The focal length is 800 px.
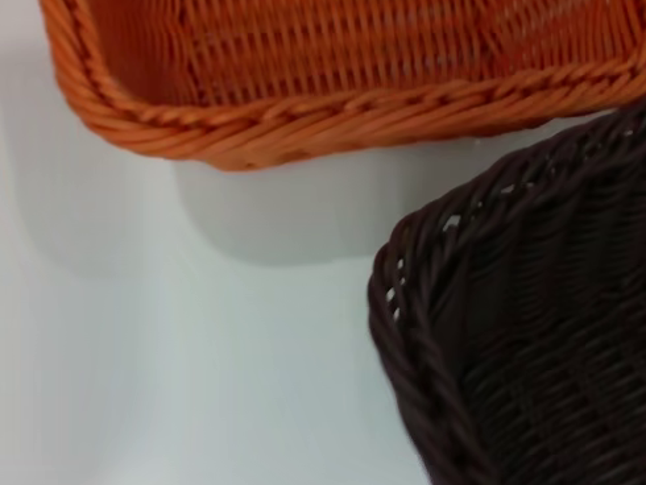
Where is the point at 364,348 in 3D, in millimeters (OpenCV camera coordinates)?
(16, 41, 306)

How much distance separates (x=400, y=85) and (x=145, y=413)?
0.540 ft

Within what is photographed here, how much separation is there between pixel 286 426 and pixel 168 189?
105mm

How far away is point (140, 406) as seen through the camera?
0.962 ft

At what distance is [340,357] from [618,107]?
133 mm

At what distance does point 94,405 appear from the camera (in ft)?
0.959

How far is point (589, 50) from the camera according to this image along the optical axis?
283 millimetres

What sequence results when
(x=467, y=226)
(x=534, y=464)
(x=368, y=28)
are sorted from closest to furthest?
(x=467, y=226)
(x=534, y=464)
(x=368, y=28)

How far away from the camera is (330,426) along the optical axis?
0.296 m

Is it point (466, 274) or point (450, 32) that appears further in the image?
point (450, 32)

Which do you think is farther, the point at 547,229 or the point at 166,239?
the point at 166,239

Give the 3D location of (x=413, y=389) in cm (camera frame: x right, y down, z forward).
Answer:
(2.4, 3.8, 20.7)

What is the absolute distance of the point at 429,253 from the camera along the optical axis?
0.224 meters

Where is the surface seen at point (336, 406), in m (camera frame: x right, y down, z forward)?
(0.005, 0.062, 0.298)

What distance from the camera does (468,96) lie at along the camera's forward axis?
0.243 metres

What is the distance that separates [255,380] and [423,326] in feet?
0.342

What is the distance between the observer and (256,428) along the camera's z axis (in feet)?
0.963

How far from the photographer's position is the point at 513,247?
251mm

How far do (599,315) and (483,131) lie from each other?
8.7 centimetres

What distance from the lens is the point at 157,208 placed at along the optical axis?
317 millimetres

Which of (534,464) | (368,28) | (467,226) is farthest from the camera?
(368,28)

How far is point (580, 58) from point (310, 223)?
0.386 feet

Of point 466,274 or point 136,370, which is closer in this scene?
point 466,274
